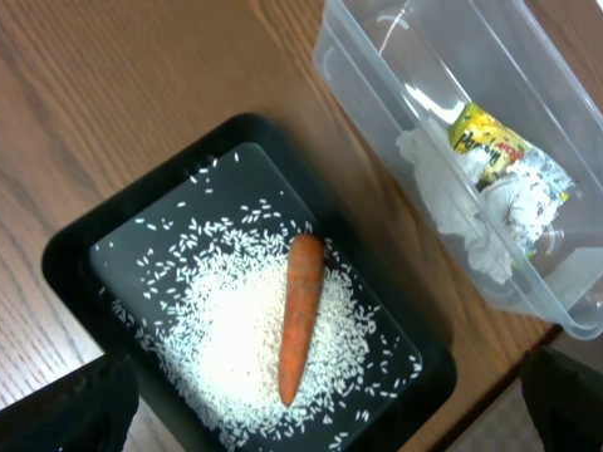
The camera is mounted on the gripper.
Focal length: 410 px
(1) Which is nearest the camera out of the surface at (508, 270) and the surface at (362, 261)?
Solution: The surface at (508, 270)
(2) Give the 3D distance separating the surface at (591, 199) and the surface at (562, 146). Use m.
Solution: 0.054 m
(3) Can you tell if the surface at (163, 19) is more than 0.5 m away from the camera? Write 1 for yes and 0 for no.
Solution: 0
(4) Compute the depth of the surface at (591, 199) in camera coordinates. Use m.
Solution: 0.336 m
